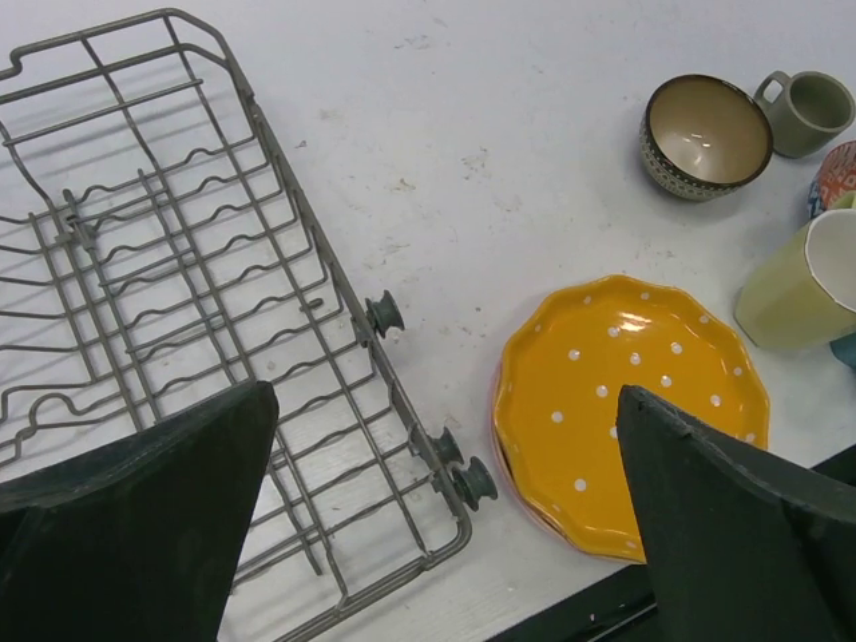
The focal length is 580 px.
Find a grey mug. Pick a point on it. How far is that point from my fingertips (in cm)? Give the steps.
Where the fingertips would meet: at (444, 394), depth ≈ 14.9 cm
Grey mug: at (808, 113), depth ≈ 55.1 cm
Ahead = object depth - fingertip depth = 55.1 - 14.9 = 40.2 cm
Right of the fingertips ≈ 33.6 cm
Down from the fingertips ≈ -22.4 cm
Distance = sqrt(ahead^2 + right^2 + down^2) = sqrt(40.2^2 + 33.6^2 + (-22.4)^2) = 57.0 cm
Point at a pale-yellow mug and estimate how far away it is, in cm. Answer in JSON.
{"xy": [804, 286], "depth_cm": 39.3}
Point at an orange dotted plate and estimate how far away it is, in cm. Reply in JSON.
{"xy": [619, 331], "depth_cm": 42.5}
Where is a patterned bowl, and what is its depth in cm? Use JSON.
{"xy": [706, 130], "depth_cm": 52.7}
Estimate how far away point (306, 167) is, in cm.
49.5
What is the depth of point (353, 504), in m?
0.413
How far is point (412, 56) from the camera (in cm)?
54.5
